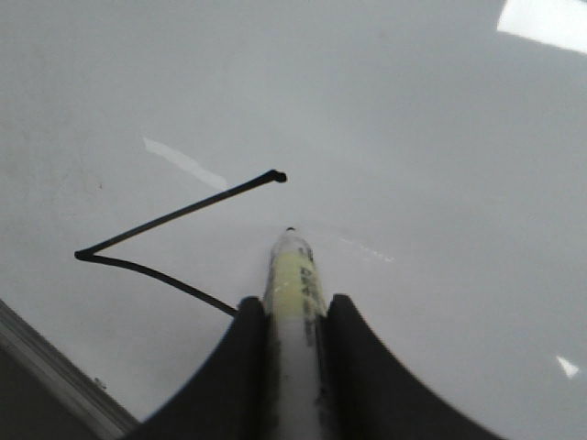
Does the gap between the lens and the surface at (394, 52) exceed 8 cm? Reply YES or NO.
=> YES
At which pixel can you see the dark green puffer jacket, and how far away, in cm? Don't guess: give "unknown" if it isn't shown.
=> unknown
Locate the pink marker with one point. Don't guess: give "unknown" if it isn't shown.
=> unknown
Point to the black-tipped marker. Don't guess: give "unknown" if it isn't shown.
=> (295, 275)
